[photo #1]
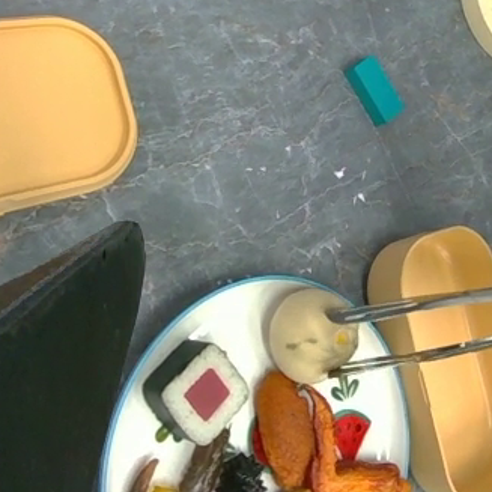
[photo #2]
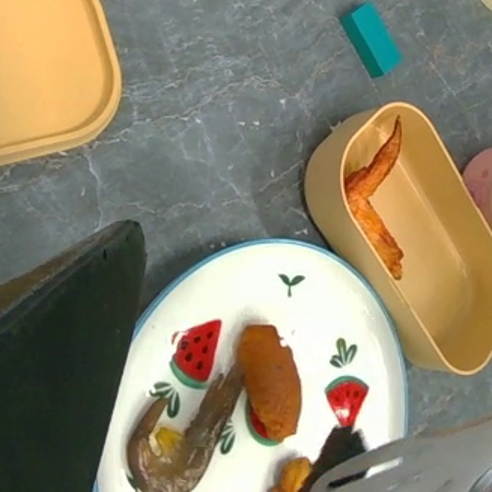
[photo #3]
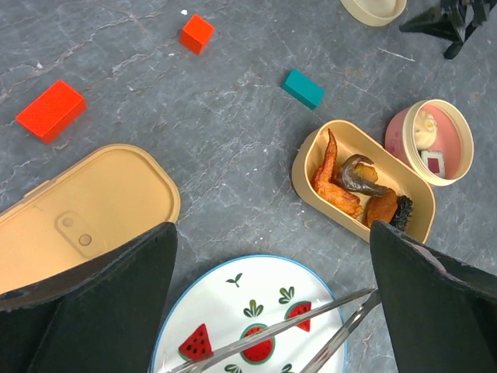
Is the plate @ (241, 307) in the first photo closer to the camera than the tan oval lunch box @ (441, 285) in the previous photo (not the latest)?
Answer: yes
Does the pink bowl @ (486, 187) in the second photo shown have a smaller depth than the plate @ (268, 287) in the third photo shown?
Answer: no
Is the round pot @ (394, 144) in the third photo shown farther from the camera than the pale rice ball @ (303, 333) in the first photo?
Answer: yes
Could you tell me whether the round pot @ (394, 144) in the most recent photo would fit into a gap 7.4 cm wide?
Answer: no
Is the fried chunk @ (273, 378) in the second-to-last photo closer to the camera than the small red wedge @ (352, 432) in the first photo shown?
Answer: yes
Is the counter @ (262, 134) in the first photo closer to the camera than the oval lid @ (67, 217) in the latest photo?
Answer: no
